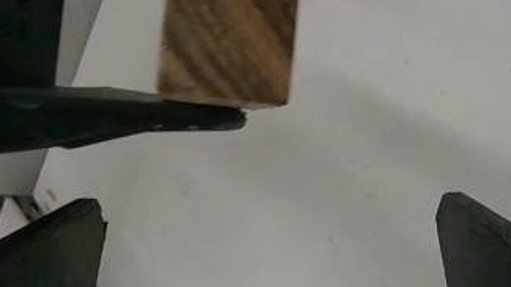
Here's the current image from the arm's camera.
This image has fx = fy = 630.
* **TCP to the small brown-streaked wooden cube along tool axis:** 2.9 centimetres
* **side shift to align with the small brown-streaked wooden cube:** 0.8 centimetres left
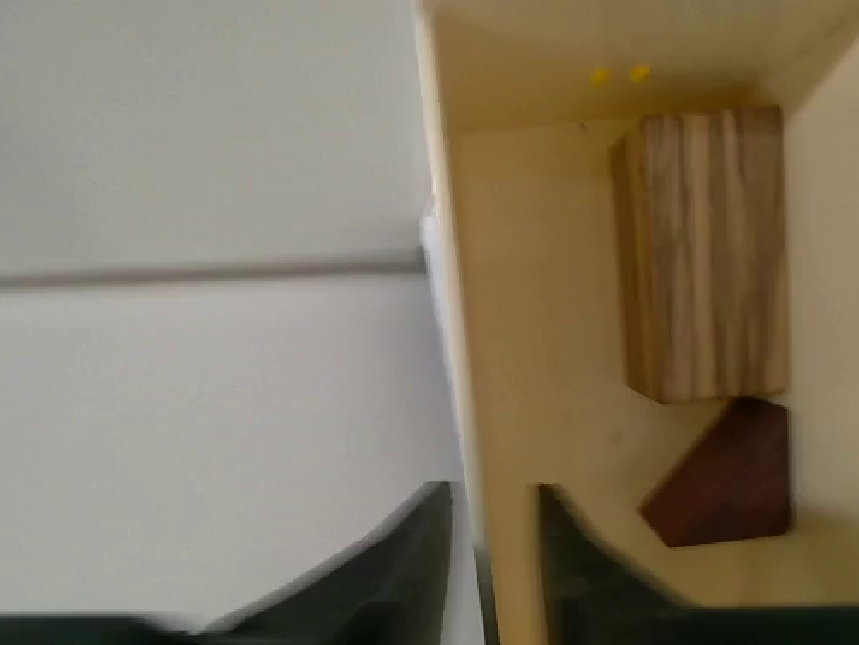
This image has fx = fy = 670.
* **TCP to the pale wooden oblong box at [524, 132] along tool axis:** 7.3 centimetres
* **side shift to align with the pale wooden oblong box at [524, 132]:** 0.8 centimetres right
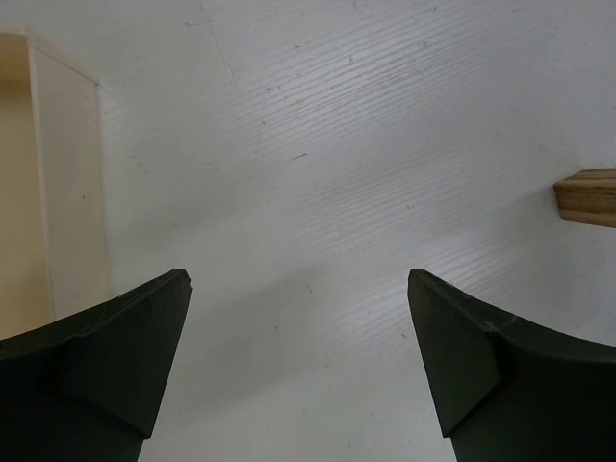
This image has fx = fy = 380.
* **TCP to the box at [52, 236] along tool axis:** 2.1 centimetres
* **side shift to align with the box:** 10.6 centimetres left
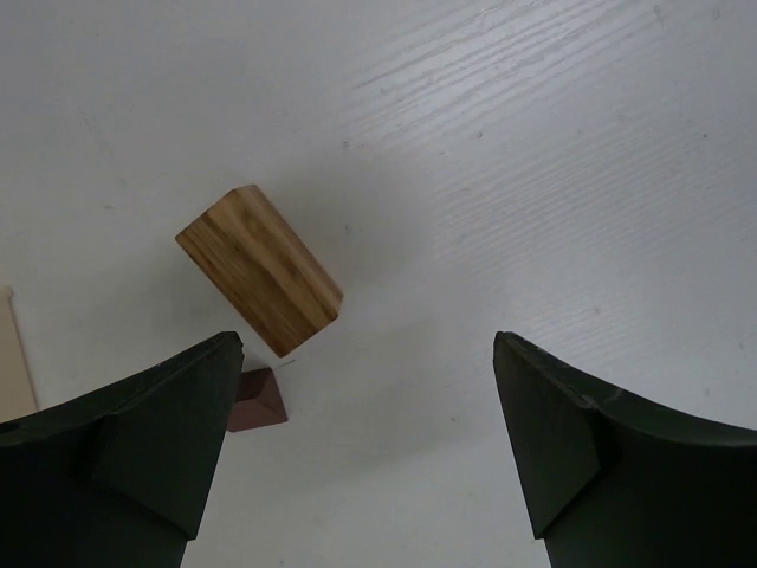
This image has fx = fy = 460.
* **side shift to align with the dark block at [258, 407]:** 4.7 centimetres left
